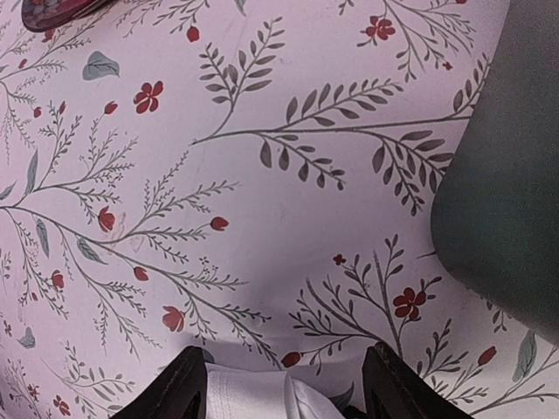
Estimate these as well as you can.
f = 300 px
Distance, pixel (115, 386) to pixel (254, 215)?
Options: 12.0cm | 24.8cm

12.0cm

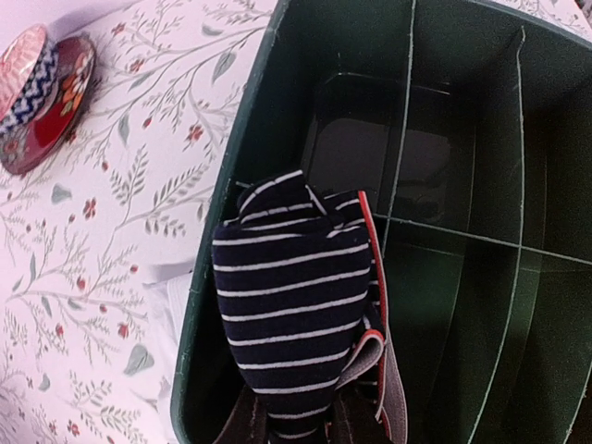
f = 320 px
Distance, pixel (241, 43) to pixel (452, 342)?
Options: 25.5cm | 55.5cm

25.5cm

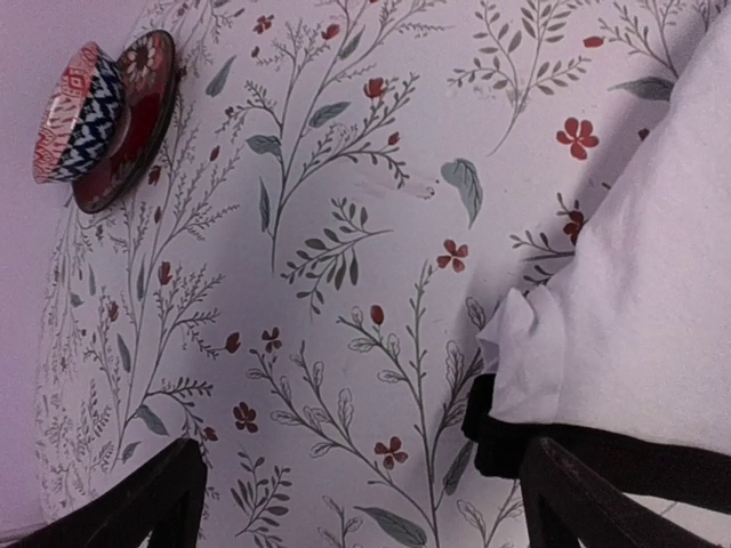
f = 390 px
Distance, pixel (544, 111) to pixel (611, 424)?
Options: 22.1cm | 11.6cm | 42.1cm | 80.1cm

11.6cm

